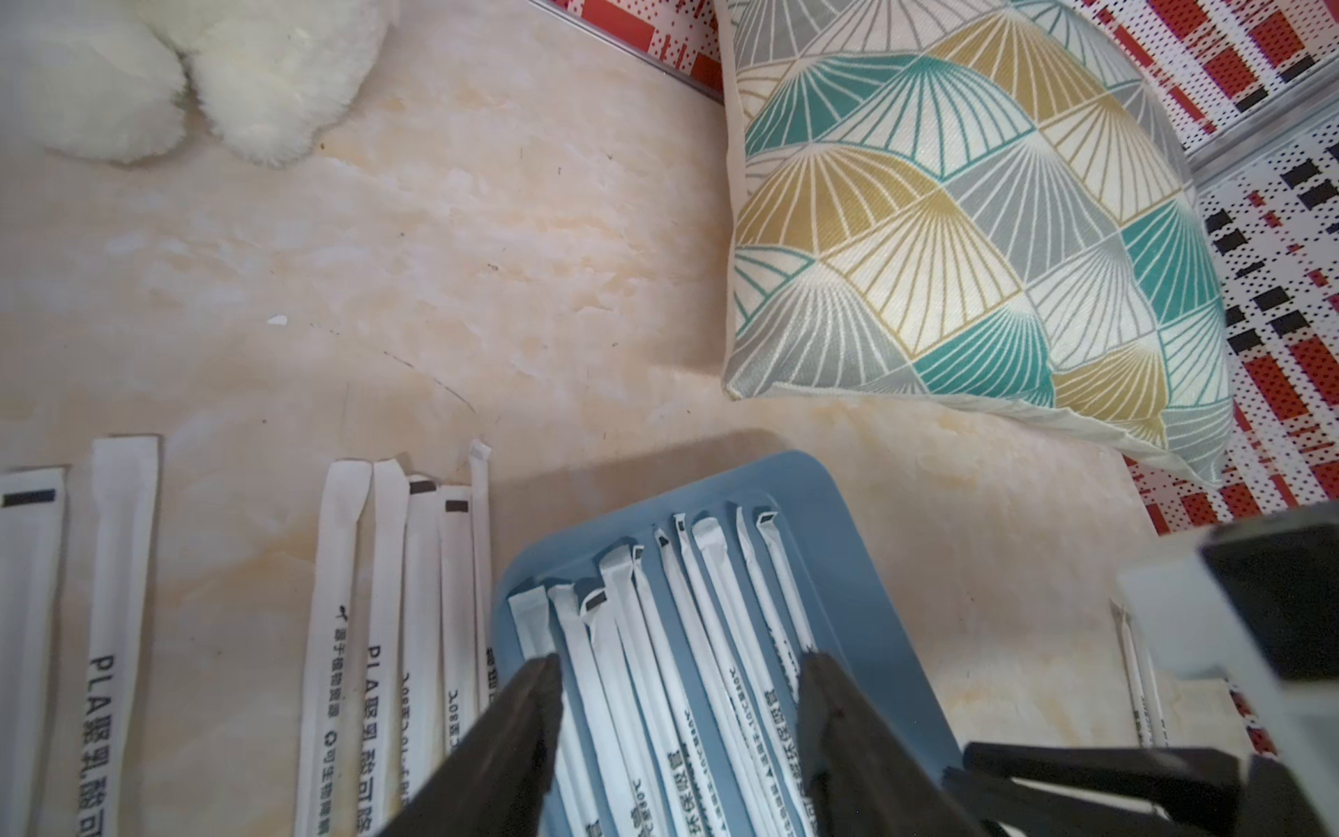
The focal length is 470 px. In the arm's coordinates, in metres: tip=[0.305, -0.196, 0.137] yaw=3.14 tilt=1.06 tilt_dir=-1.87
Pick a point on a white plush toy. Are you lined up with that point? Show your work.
White plush toy: at (276, 62)
Spot straight below the gripper: (536, 690)
Gap right in the picture ≈ -0.155 m
Gap up in the picture ≈ 0.227 m
Picture right, in the arm's axes = (cos(yaw), sin(yaw)) = (cos(3.14), sin(3.14)) = (-1.000, 0.002)
Picture up, in the arm's axes = (-sin(yaw), cos(yaw)) = (-0.002, -1.000)
Move = gap right · picture right + gap up · picture up = -0.155 · (-1.000, 0.002) + 0.227 · (-0.002, -1.000) = (0.155, -0.227) m
Target = tip + move = (0.305, -0.196) + (0.155, -0.227) = (0.460, -0.423) m
Length of the move = √(0.155² + (-0.227)²) = 0.275 m
Lined up (within 0.02 m)? 0.275 ≥ 0.02, so no
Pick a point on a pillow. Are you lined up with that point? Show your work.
Pillow: at (969, 257)
Spot straight below the gripper: (536, 690)
Gap right in the picture ≈ 0.156 m
Gap up in the picture ≈ 0.173 m
Picture right, in the arm's axes = (cos(yaw), sin(yaw)) = (cos(3.14), sin(3.14)) = (-1.000, 0.002)
Picture up, in the arm's axes = (-sin(yaw), cos(yaw)) = (-0.002, -1.000)
Move = gap right · picture right + gap up · picture up = 0.156 · (-1.000, 0.002) + 0.173 · (-0.002, -1.000) = (-0.156, -0.173) m
Target = tip + move = (0.305, -0.196) + (-0.156, -0.173) = (0.149, -0.369) m
Length of the move = √((-0.156)² + (-0.173)²) = 0.233 m
Lined up (within 0.02 m)? 0.233 ≥ 0.02, so no
